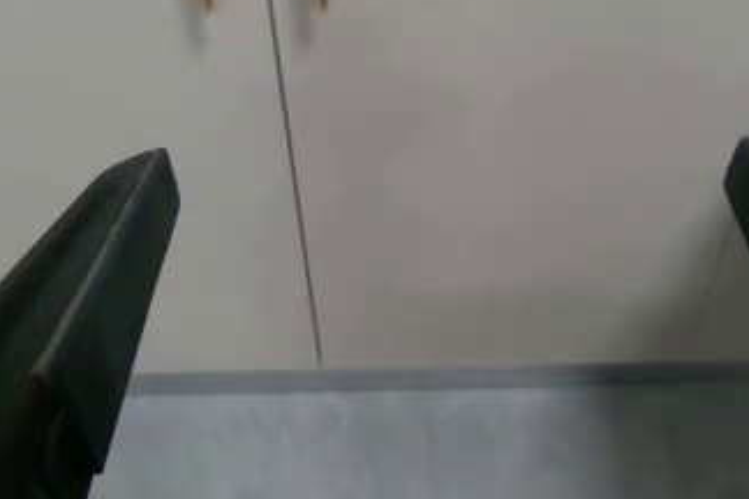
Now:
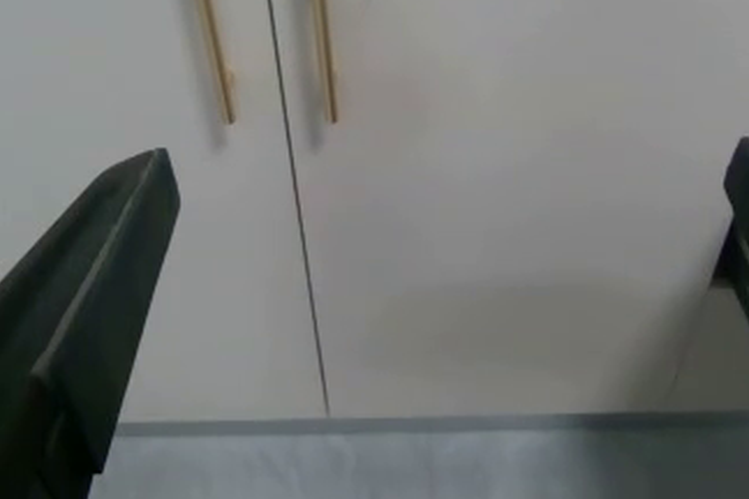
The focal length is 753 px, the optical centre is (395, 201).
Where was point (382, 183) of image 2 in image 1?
[378, 90]
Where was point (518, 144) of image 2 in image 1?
[529, 42]
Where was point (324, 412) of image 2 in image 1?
[317, 363]
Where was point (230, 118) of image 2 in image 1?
[208, 7]
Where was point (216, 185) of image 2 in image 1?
[194, 92]
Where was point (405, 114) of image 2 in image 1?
[404, 4]
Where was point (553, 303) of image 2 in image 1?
[565, 235]
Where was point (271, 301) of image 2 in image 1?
[257, 232]
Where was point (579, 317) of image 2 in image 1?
[592, 252]
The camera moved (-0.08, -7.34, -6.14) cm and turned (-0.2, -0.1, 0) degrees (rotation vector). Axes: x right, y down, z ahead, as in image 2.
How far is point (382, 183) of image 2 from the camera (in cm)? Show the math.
Match in image 1: (378, 90)
Lens distortion: small
Corrected for the turn = (378, 90) rotated by (0.2, 0.1, 0) degrees = (379, 87)
Disparity in y = 87 - 183 = -96 px
Pixels from centre = 87 - 201 = -114 px
Depth = (focal length * move down - pixels from centre * move ahead) / disparity = (753 * (-7.34) - (-114) * (-6.14)) / (-96) = (-5527.02 - 699.96) / (-96) = -6226.98 / (-96) = 64.9 cm
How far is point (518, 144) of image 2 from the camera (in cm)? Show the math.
Match in image 1: (529, 42)
Lens distortion: small
Corrected for the turn = (529, 42) rotated by (0.2, 0.1, 0) degrees = (530, 39)
Disparity in y = 39 - 144 = -105 px
Pixels from centre = 39 - 201 = -162 px
Depth = (focal length * move down - pixels from centre * move ahead) / disparity = (753 * (-7.34) - (-162) * (-6.14)) / (-105) = (-5527.02 - 994.68) / (-105) = -6521.7 / (-105) = 62.1 cm
